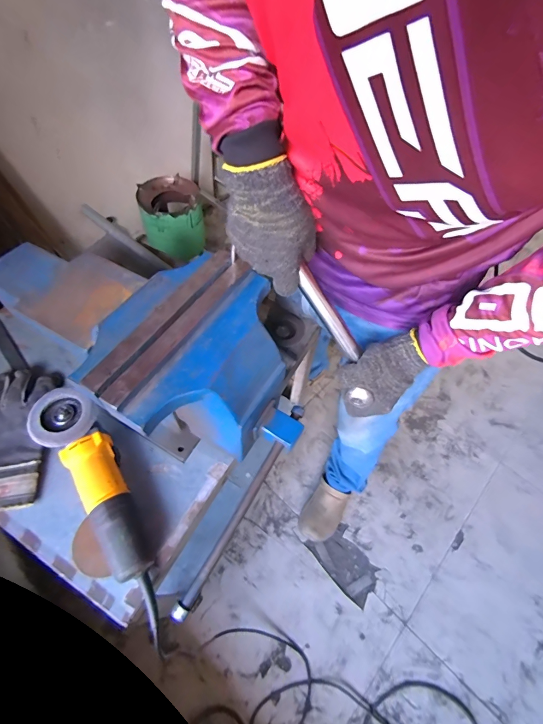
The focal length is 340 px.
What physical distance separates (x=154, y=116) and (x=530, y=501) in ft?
6.482

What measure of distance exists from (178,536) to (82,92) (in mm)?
1481

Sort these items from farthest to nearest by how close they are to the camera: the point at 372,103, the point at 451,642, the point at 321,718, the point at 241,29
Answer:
the point at 451,642 > the point at 321,718 > the point at 241,29 > the point at 372,103

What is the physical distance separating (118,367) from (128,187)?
1.448 meters

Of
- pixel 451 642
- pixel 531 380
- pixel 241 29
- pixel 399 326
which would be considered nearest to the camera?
pixel 241 29

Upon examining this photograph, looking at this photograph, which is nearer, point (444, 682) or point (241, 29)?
point (241, 29)

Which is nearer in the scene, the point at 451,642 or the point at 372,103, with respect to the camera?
the point at 372,103

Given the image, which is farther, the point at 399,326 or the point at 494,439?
the point at 494,439

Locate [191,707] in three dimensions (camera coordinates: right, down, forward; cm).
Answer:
(-18.2, 79.1, 78.6)

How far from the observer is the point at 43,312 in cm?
49.4

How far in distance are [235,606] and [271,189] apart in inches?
38.66

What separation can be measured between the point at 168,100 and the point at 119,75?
20.4 cm

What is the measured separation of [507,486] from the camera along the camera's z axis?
3.609 ft

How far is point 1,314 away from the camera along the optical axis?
72.0 cm

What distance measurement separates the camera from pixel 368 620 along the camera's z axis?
888mm

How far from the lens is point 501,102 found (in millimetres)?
148

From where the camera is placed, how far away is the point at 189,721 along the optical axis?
0.764 metres

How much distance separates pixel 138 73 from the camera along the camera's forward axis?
130.2 centimetres

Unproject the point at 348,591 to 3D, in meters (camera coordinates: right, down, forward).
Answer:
(0.209, 0.621, 0.929)

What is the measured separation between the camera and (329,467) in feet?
3.232

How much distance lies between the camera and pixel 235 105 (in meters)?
0.288

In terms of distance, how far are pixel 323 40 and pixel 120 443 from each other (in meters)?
0.570

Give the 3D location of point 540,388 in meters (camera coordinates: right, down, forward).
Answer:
(1.021, 0.099, 1.299)
